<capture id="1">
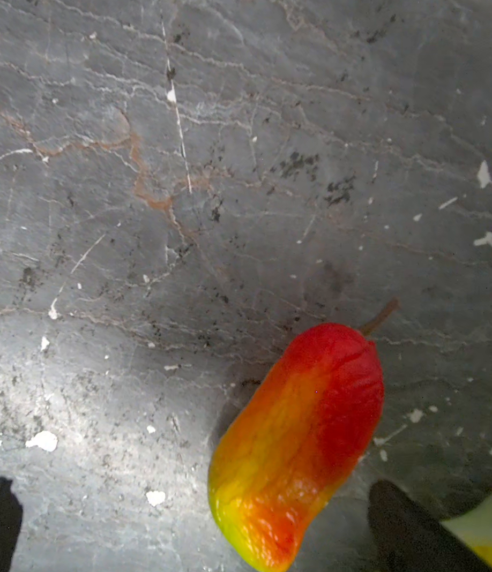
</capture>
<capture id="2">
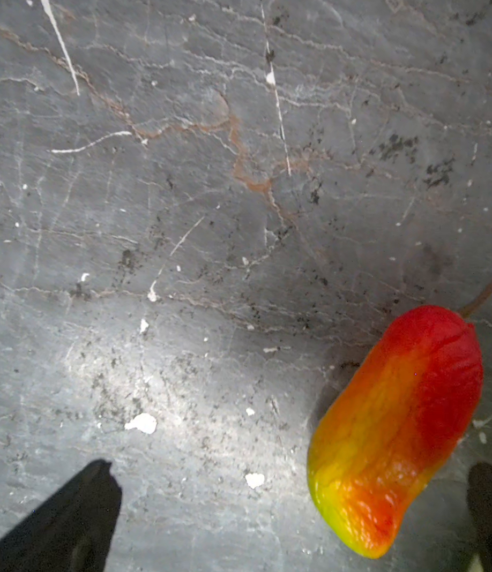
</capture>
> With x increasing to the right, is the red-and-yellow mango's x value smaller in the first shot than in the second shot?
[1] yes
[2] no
1
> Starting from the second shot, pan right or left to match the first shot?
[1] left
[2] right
2
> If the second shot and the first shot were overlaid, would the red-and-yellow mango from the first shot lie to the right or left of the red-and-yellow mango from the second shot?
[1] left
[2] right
1
